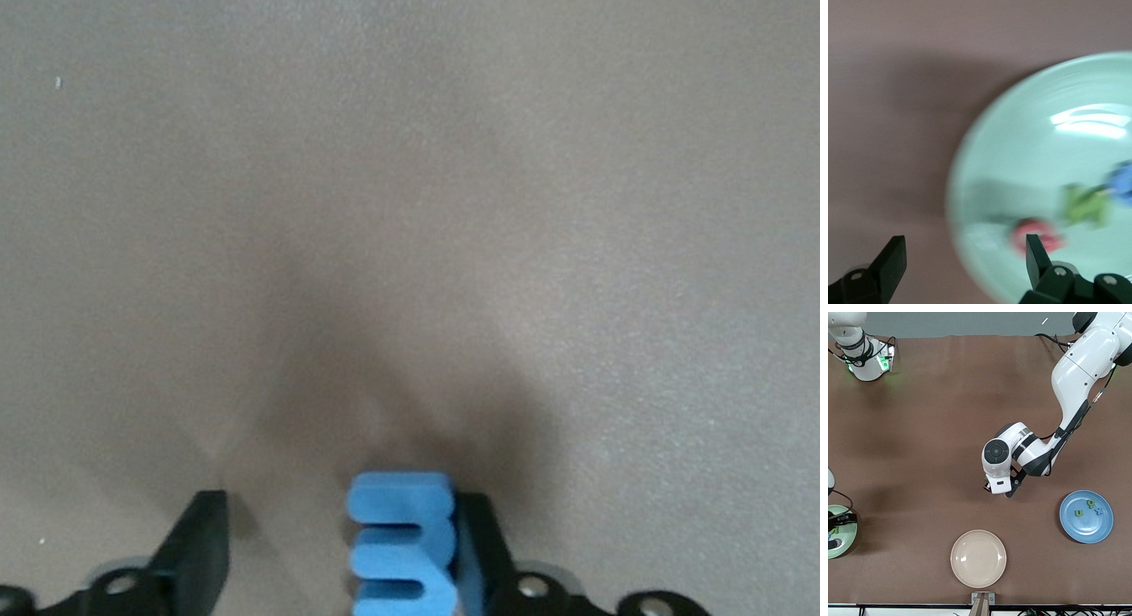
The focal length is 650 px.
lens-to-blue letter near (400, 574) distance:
14.3 cm
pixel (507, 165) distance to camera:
13.8 cm
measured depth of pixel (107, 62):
13.8 cm
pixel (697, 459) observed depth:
14.6 cm
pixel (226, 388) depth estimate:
14.9 cm
